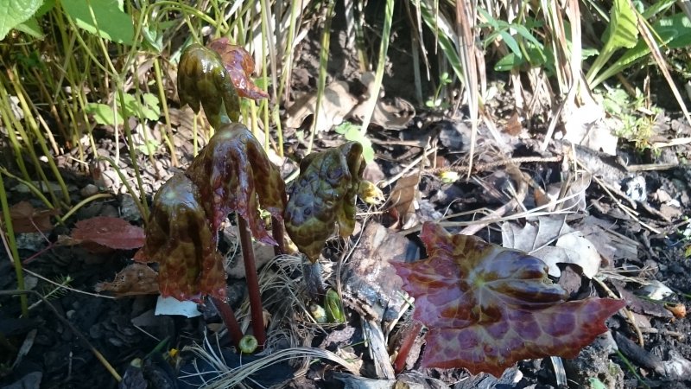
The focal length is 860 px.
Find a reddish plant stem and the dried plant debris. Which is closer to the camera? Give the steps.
Reddish plant stem: at (251, 283), depth: about 55.5 cm
Dried plant debris: at (561, 239), depth: about 68.3 cm
Comparison: 55.5 < 68.3
Answer: reddish plant stem
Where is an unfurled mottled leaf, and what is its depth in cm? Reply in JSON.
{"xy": [494, 306], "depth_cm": 49.8}
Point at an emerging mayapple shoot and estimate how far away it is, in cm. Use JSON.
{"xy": [324, 197], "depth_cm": 50.4}
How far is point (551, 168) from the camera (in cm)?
77.3
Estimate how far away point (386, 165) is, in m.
0.78
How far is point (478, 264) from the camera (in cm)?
51.1
